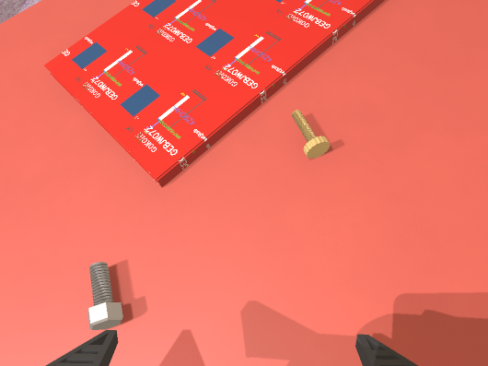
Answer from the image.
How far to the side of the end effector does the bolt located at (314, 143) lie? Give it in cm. Right by 4.3 cm
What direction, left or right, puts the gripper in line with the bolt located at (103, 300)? Left
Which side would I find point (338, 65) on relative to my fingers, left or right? Right
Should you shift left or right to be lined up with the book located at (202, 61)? Left
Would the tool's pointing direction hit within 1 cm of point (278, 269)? No
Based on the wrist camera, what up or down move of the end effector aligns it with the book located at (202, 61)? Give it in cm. Up by 9.8 cm
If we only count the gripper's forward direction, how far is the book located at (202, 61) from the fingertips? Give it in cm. About 16.2 cm
